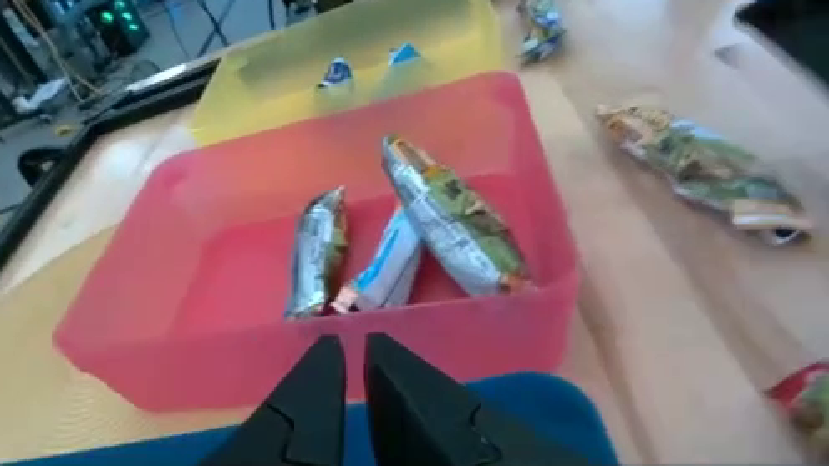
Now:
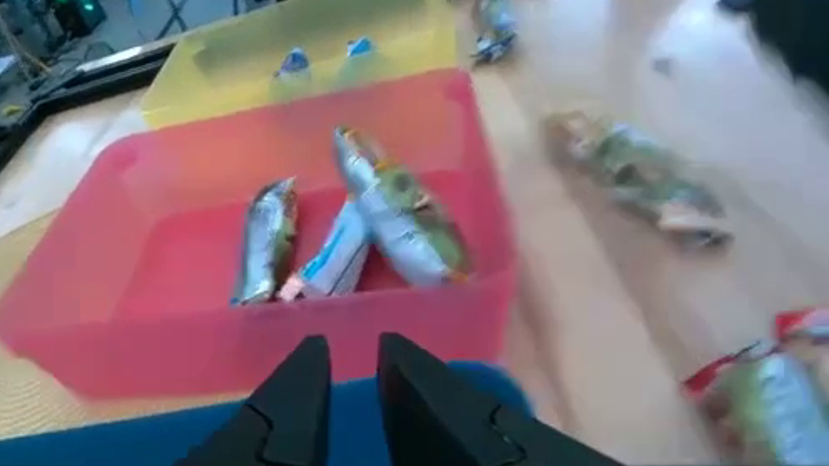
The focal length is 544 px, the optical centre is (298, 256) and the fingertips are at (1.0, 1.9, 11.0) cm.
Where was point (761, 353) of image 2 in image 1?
out of view
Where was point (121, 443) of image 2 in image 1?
[184, 458]
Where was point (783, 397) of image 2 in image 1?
out of view
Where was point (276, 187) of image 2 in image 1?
[325, 199]
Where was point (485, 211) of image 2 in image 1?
[541, 215]
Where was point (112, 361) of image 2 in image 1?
[173, 377]
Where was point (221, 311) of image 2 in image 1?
[275, 325]
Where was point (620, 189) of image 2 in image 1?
[686, 188]
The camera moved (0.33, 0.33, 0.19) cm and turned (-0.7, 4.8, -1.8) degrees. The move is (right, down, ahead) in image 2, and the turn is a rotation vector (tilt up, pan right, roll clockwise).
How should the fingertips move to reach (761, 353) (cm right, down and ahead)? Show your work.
Same point in image 1: out of view, so can't triangulate
Depth by eye ≈ 20.4 cm
Right of the camera ≈ 17.6 cm
Down from the camera ≈ 3.7 cm
From the fingertips = (right, down, depth) − fingertips = (17.6, 3.7, 20.4) − (1.0, 1.9, 11.0) = (16.6, 1.8, 9.4) cm
Is that point where the fingertips would close? no
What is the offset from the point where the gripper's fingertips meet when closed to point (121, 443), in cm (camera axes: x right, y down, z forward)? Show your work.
Same point in image 1: (184, 458)
Lens distortion: small
Corrected for the turn = (184, 458) rotated by (0.7, -4.8, 1.8) degrees = (130, 450)
Parallax in x = 130 − 121 = 9 px, too small to triangulate
Depth by eye ≈ 20.5 cm
Right of the camera = (x − centre x) × depth ÷ focal length = (121 − 298) × 20.5 ÷ 544 = -6.7 cm
Down from the camera = (y − centre y) × depth ÷ focal length = (443 − 256) × 20.5 ÷ 544 = 7.0 cm
From the fingertips = (right, down, depth) − fingertips = (-6.7, 7.0, 20.5) − (1.0, 1.9, 11.0) = (-7.7, 5.1, 9.5) cm
Is that point where the fingertips would close? no
